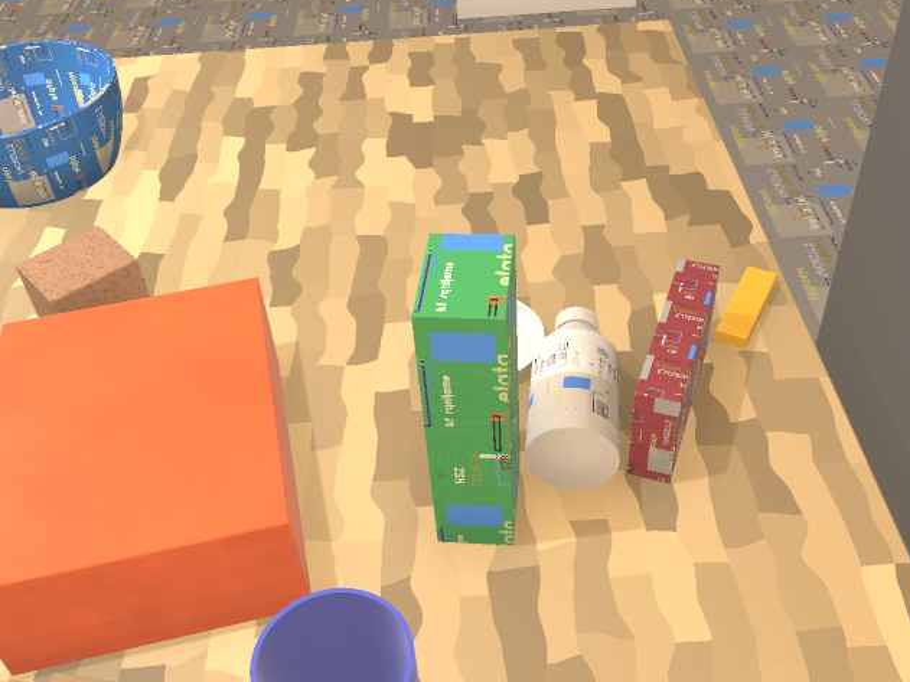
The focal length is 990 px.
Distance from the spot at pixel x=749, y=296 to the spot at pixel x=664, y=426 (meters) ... 0.189 m
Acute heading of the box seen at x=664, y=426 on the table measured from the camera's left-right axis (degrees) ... 69°
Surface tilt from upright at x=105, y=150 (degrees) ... 19°
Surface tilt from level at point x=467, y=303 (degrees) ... 0°
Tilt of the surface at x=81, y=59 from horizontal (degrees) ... 85°
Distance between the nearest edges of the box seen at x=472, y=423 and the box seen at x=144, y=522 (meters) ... 0.079 m
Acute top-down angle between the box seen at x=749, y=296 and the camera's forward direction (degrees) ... 31°
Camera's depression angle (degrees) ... 43°
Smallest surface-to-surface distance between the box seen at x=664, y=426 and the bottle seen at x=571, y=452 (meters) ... 0.006 m
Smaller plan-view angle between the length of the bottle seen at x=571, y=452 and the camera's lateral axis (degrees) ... 83°
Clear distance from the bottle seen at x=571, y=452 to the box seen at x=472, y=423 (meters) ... 0.004 m
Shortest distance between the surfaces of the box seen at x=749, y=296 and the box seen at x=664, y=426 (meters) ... 0.008 m
